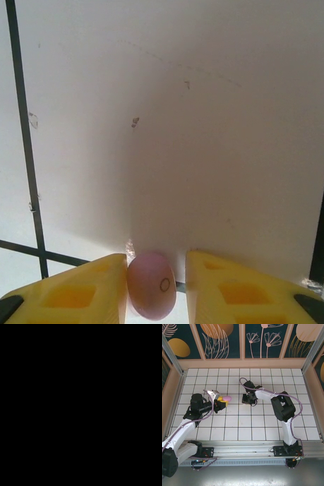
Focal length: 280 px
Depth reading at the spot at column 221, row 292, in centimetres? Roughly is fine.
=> Around 7 centimeters
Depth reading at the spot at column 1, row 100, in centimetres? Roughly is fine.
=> Around 10 centimeters
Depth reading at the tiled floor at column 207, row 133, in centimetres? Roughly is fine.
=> Around 8 centimeters
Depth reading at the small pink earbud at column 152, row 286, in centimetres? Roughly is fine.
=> Around 9 centimeters
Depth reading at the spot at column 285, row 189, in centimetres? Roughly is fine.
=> Around 8 centimeters
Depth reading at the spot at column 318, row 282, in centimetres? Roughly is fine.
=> Around 8 centimeters
